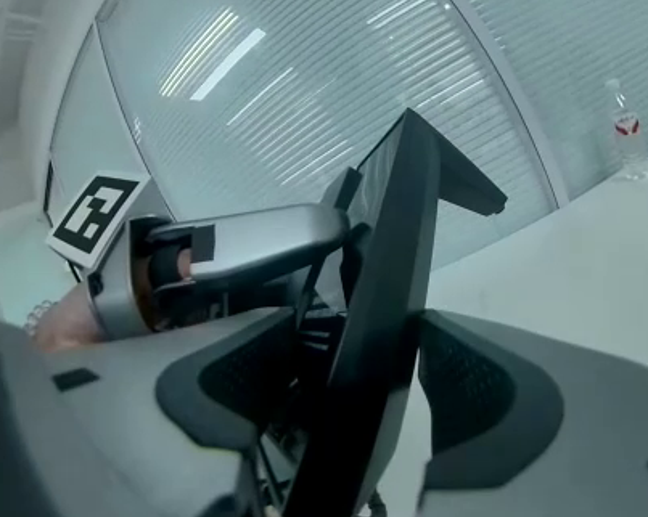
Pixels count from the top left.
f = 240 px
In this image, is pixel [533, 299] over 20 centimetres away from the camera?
Yes
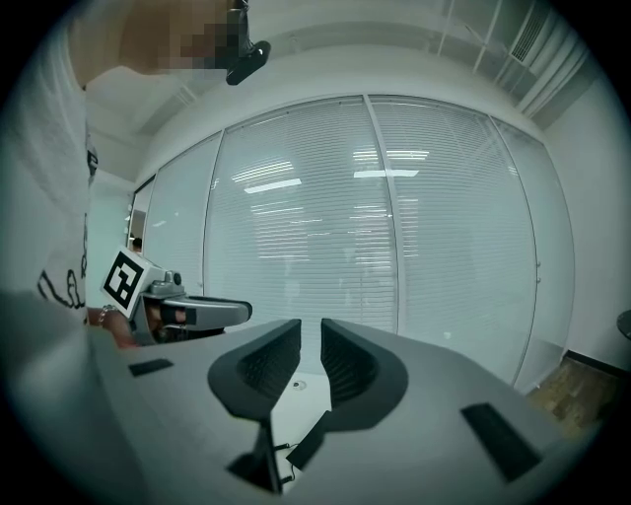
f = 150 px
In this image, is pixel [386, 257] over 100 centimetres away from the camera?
No
